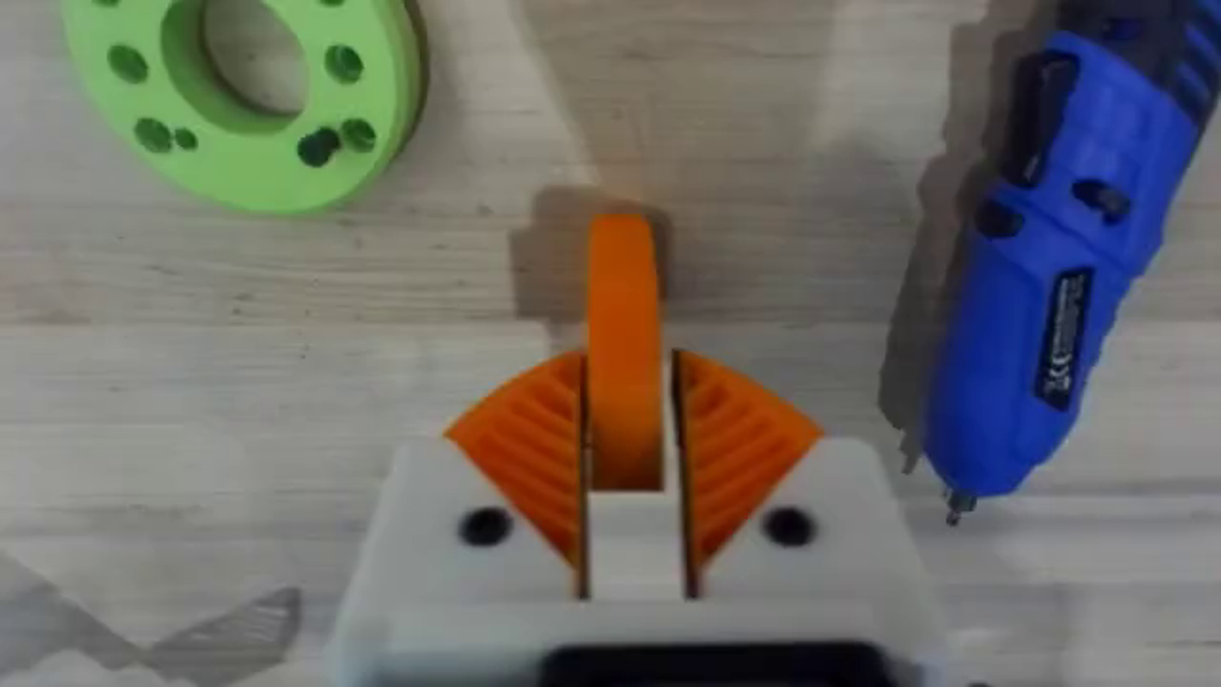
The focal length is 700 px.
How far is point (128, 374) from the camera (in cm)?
26.3
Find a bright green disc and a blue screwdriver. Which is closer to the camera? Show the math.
Bright green disc: pixel (269, 163), depth ≈ 19.8 cm
Blue screwdriver: pixel (1117, 88), depth ≈ 17.5 cm
Depths: 17.5 < 19.8
Closer: blue screwdriver
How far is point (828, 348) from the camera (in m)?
0.259
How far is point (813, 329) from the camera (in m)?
0.255
